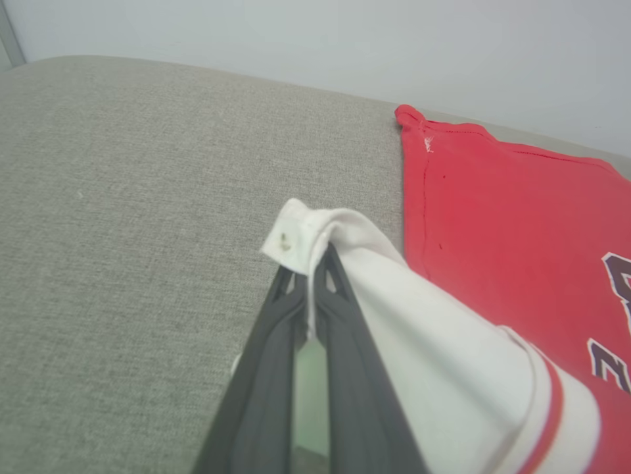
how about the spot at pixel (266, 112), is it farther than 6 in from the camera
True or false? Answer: True
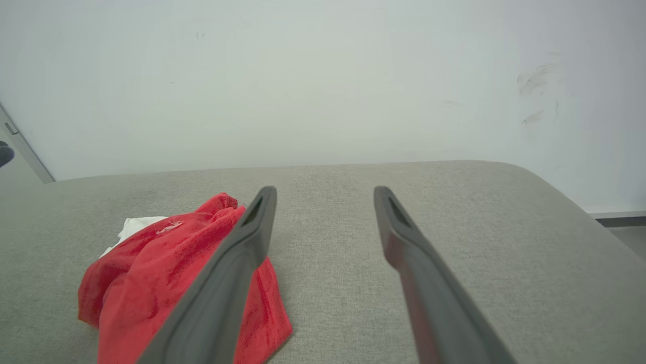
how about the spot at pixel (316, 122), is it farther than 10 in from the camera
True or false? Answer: True
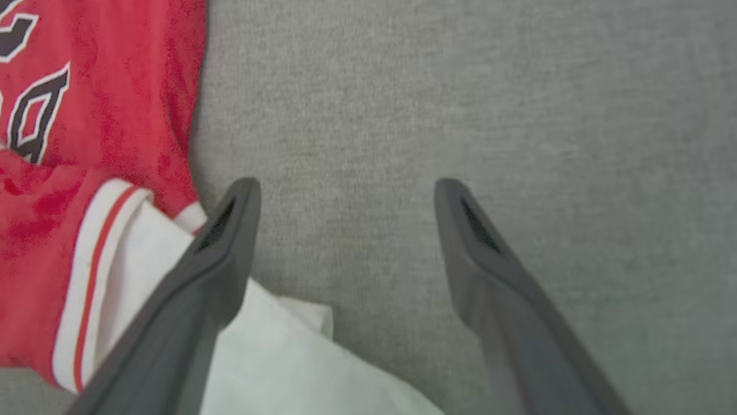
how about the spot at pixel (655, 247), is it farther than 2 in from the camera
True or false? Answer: True
